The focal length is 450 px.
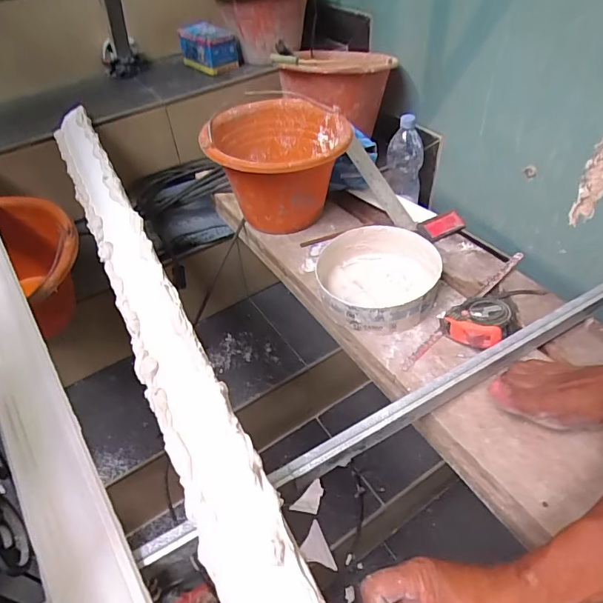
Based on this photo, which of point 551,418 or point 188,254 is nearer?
point 551,418

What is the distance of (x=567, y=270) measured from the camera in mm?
934

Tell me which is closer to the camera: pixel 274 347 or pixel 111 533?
pixel 111 533

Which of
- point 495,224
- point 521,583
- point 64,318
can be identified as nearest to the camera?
point 521,583

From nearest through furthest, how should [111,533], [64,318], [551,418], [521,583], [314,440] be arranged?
[521,583] → [111,533] → [551,418] → [64,318] → [314,440]

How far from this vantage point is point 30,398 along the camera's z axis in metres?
0.511

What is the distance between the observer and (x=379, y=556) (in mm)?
1085

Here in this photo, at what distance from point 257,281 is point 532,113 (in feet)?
2.225

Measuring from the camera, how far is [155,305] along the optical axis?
0.553m

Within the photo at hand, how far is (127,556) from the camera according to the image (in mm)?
412

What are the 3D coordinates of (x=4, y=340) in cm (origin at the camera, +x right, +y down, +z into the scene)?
(-37.2, 4.9, 56.4)

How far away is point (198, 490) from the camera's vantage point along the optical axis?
0.404 metres

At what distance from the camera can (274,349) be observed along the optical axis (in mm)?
1021

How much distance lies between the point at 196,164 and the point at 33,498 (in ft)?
2.811

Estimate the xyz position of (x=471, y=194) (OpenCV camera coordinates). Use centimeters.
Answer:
(37.9, -23.8, 100.6)

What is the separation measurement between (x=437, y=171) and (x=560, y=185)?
0.309 m

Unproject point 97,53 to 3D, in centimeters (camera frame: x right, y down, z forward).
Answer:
(-53.5, -64.9, 118.3)

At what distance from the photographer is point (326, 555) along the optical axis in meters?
0.892

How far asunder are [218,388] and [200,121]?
85.7cm

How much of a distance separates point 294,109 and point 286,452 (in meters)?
0.769

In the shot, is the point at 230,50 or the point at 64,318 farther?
the point at 230,50

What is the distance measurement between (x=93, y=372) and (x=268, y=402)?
14.73 inches

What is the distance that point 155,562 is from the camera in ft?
1.375
